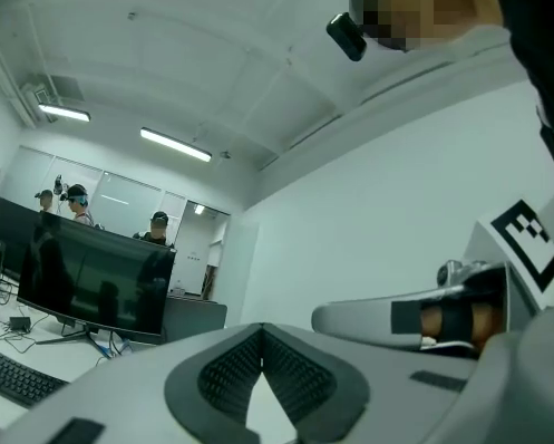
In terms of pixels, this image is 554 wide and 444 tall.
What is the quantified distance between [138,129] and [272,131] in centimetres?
253.5

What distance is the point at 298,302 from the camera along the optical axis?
59.10 inches

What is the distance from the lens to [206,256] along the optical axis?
122.06 inches

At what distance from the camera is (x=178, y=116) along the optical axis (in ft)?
8.232

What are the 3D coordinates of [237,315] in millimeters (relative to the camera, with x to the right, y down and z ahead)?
(-585, 1418, 2279)

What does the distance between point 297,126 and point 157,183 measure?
2.582m

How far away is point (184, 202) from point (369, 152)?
2903 mm

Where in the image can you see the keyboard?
[19, 380]

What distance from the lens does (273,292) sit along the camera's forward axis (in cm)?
183.3

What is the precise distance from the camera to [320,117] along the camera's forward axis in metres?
2.384

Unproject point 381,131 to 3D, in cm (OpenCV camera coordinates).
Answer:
(116.6, -102.9, 164.9)

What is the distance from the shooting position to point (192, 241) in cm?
297.2

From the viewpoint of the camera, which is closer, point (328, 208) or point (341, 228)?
point (341, 228)

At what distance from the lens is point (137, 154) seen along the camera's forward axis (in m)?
2.431

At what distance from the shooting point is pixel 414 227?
3.110ft

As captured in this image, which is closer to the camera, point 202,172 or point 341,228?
point 341,228

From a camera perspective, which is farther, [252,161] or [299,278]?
[252,161]

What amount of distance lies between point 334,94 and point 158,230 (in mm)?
2604
